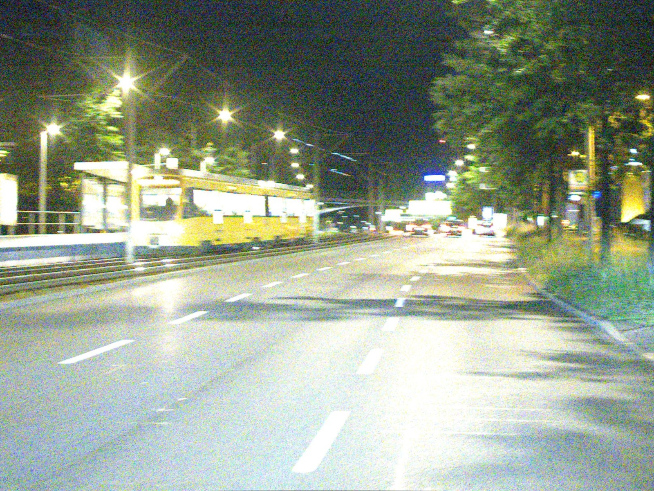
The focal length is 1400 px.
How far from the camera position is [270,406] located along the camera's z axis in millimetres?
11972

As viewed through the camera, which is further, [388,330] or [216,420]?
[388,330]

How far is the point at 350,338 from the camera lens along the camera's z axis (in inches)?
755

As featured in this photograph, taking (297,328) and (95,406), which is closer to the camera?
(95,406)

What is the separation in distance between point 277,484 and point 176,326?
12.0 meters

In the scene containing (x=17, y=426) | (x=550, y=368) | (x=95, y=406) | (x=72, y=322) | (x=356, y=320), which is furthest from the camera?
(x=356, y=320)

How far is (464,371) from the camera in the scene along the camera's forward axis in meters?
15.4

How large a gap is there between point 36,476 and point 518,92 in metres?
44.4

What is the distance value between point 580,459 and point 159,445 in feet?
9.64

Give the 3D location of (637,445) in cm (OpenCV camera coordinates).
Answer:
(223, 143, 1009)

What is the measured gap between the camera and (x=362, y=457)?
9.50m

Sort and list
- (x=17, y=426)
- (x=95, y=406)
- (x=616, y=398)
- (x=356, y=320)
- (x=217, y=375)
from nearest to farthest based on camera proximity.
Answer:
(x=17, y=426), (x=95, y=406), (x=616, y=398), (x=217, y=375), (x=356, y=320)

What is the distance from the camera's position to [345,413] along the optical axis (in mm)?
11805

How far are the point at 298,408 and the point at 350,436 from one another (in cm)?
149

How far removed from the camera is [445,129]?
55679mm

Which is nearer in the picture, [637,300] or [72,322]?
[72,322]

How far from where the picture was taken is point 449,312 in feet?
83.1

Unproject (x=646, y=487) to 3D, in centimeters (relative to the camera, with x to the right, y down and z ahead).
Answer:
(196, 147, 863)

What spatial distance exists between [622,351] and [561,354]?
1.10m

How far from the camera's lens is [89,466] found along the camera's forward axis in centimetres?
896

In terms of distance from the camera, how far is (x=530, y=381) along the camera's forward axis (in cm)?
1440

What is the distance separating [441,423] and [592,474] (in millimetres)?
2451

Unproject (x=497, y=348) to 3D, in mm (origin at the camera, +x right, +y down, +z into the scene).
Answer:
(2230, 1341, 18318)
